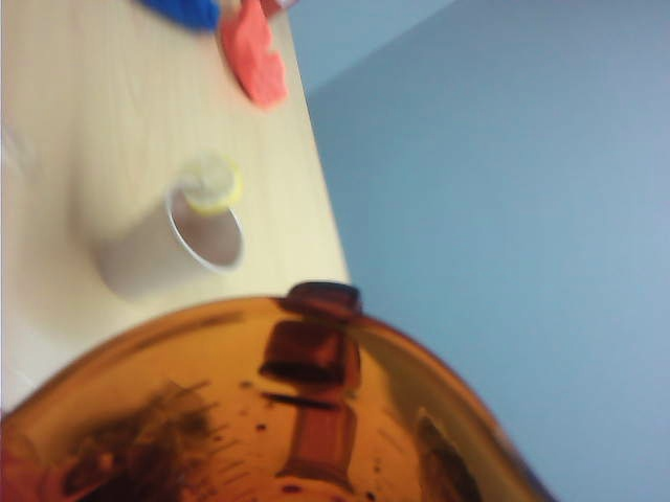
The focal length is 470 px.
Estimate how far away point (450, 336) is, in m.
1.765
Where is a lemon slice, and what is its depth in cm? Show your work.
Location: (210, 183)
Edge pixels: (184, 196), (238, 172)
Span in pixels = √((238 - 184)² + (196 - 172)²) = 59 px
True span ≈ 4.5 cm
Distance = focal length · true span / span in pixels = 470 · 4.5 / 59 = 35.8 cm
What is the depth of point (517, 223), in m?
1.755
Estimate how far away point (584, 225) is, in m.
1.634
